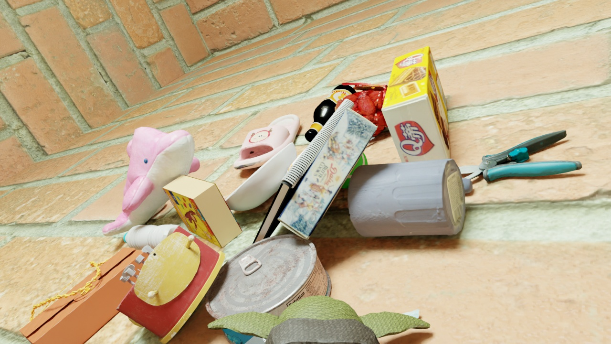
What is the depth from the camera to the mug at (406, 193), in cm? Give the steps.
Edge pixels: (348, 199), (465, 196)
Physical size parallel to the image plane ≈ 13.3 cm
Size in pixels = √((465 - 348)² + (199 - 196)²) = 117 px
Focal length ≈ 440 px
Distance = focal length × physical size / size in pixels = 440 × 13.3 / 117 = 50.0 cm
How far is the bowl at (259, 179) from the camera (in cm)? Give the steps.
Edge pixels: (230, 208), (296, 150)
Physical size parallel to the image plane ≈ 13.9 cm
Size in pixels = √((296 - 230)² + (208 - 150)²) = 88 px
Distance = focal length × physical size / size in pixels = 440 × 13.9 / 88 = 69.5 cm
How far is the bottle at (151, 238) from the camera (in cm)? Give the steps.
Edge pixels: (125, 233), (173, 232)
Physical size parallel to the image plane ≈ 8.0 cm
Size in pixels = √((173 - 125)² + (233 - 232)²) = 48 px
Distance = focal length × physical size / size in pixels = 440 × 8.0 / 48 = 73.3 cm
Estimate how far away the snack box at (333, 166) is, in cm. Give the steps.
Edge pixels: (363, 117), (291, 231)
Physical size parallel to the image plane ≈ 16.4 cm
Size in pixels = √((363 - 291)² + (231 - 117)²) = 135 px
Distance = focal length × physical size / size in pixels = 440 × 16.4 / 135 = 53.5 cm
